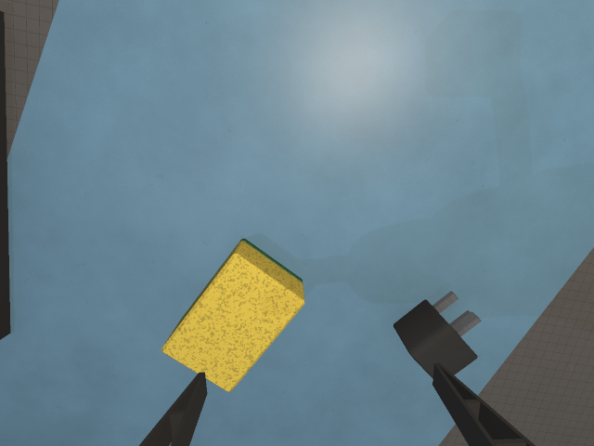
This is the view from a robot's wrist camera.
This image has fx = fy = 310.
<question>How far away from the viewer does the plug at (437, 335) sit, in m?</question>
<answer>0.206 meters</answer>
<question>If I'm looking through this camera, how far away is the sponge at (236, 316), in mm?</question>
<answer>201 millimeters</answer>
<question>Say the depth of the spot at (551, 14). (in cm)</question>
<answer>19.8 centimeters</answer>
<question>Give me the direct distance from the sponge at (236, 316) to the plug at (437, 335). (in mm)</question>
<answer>136 millimeters</answer>
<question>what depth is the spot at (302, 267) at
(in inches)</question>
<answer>9.2 inches</answer>
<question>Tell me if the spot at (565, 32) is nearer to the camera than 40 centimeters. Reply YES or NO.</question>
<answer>YES</answer>
